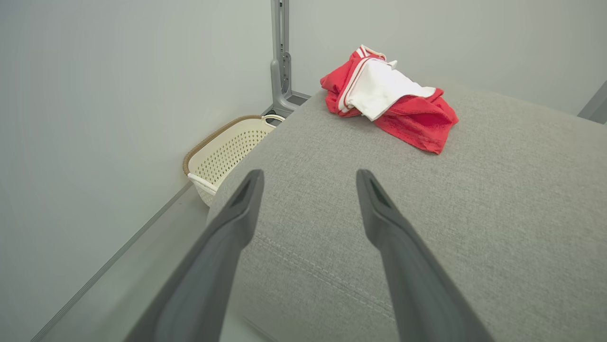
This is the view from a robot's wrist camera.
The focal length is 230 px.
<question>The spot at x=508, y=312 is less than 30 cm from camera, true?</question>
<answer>yes</answer>
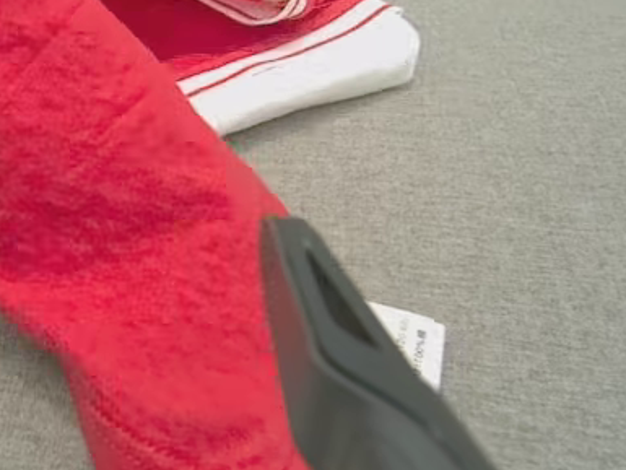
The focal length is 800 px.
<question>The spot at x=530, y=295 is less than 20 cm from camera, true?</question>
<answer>no</answer>
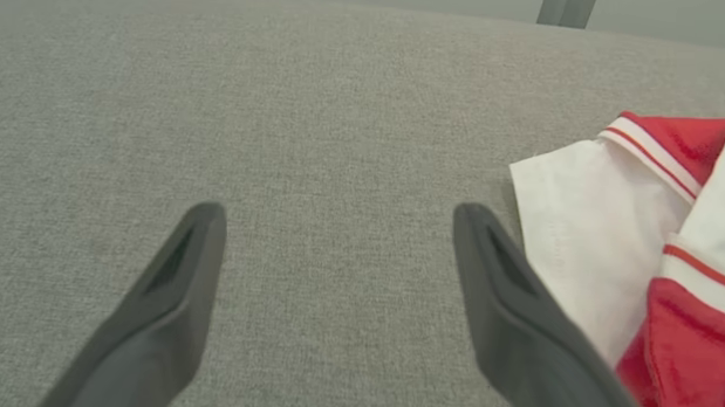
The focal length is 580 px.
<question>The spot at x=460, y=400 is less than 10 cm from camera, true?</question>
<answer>no</answer>
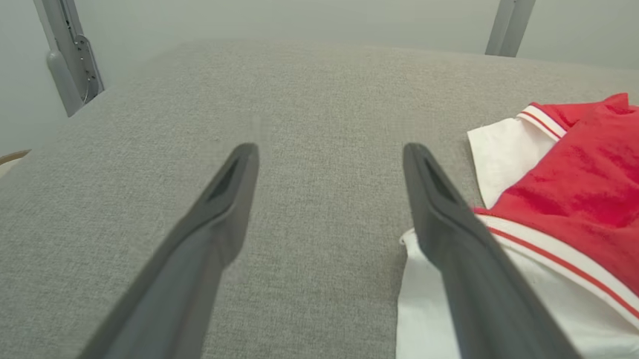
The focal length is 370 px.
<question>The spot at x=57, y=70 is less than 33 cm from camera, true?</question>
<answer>no</answer>
